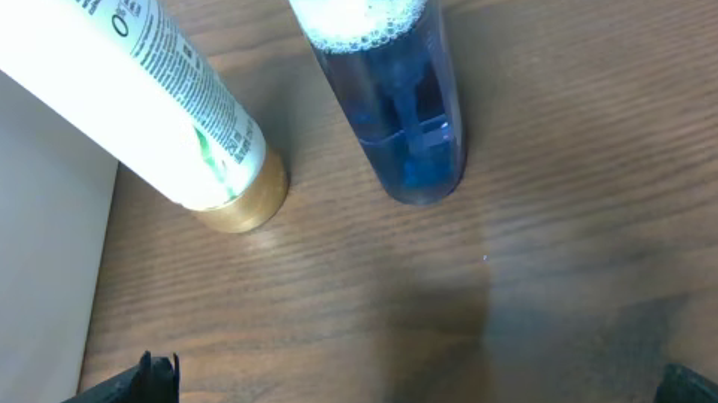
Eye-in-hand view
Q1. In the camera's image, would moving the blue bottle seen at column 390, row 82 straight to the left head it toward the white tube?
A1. Yes.

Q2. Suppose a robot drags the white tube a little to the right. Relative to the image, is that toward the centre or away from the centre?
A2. Toward the centre.

